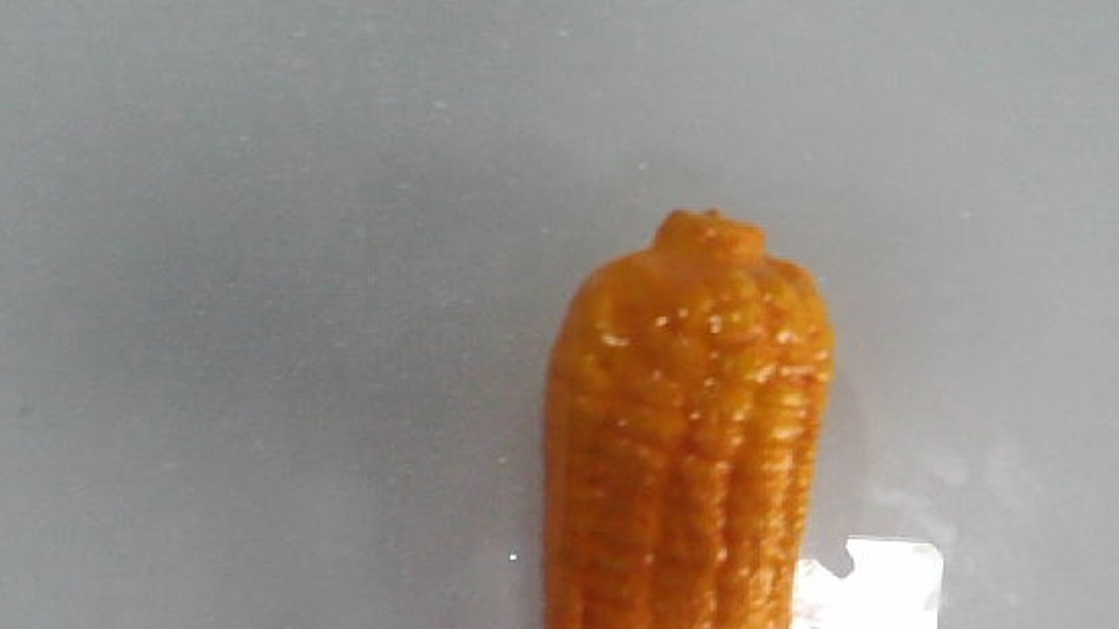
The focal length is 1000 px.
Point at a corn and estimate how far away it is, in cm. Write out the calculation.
Location: (691, 368)
Endpoints: (547, 575), (789, 610)
Apparent size = √((789 − 547)² + (610 − 575)²) = 245 px
True size ≈ 3.8 cm
Distance = focal length × true size / apparent size = 1000 × 3.8 / 245 = 15.5 cm
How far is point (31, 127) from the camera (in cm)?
18.4
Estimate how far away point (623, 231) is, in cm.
18.6
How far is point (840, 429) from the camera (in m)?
0.19
